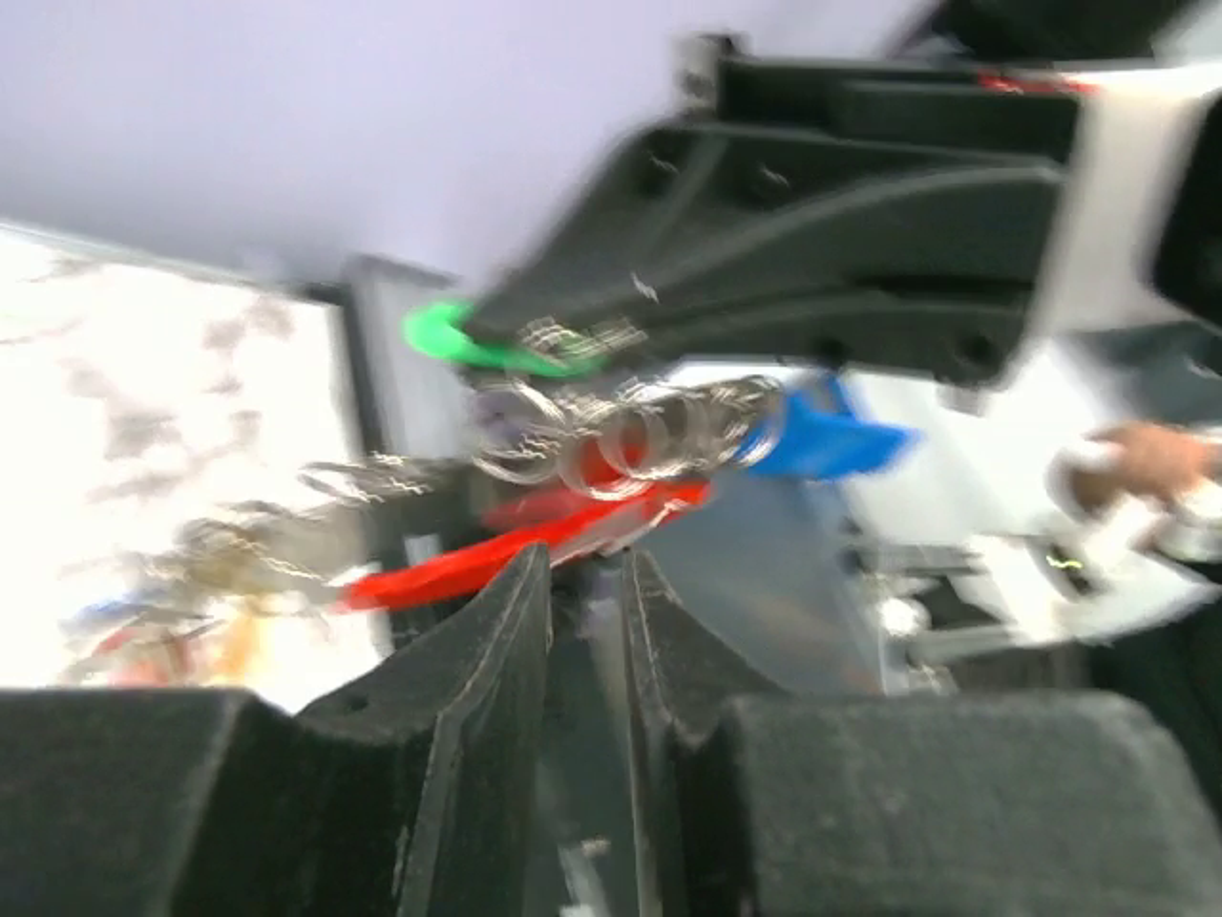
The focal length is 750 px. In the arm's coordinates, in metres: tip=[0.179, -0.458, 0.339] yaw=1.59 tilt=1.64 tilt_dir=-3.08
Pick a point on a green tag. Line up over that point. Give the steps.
Green tag: pixel (434, 333)
Spot straight below the gripper: (220, 913)
Error right in the image ≈ -0.041 m (as if seen from straight overhead; perspective puts the point's pixel right of the landing spot)
Error up in the image ≈ 0.041 m
Image right, in the arm's axes = (cos(yaw), sin(yaw)) = (cos(1.59), sin(1.59)) = (-0.019, 1.000)
Image up, in the arm's axes = (-sin(yaw), cos(yaw)) = (-1.000, -0.019)
Move = error right × image right + error up × image up = -0.041 × (-0.019, 1.000) + 0.041 × (-1.000, -0.019) = (-0.040, -0.042) m
Goal = tip + move = (0.179, -0.458) + (-0.040, -0.042) = (0.139, -0.500) m
Length of the move = √((-0.040)² + (-0.042)²) = 0.058 m
Lined up before the move (within 0.02 m)? 0.058 ≥ 0.02, so no
